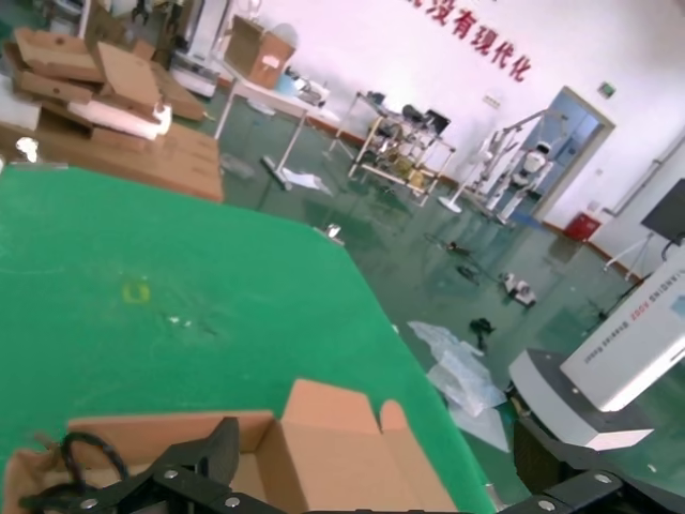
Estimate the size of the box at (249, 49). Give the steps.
Real size ≈ 37.7 cm
Edge pixels: (230, 39), (283, 68)
Size in the image = √((283 - 230)² + (68 - 39)²) = 60 px
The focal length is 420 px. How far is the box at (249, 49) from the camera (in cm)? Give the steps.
Depth = focal length × real size / size in the image = 420 × 37.7 / 60 = 263.9 cm
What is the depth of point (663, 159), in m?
6.003
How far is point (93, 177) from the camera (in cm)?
68.7
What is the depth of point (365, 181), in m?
4.443
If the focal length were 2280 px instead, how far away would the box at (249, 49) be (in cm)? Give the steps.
Depth = focal length × real size / size in the image = 2280 × 37.7 / 60 = 1432.6 cm
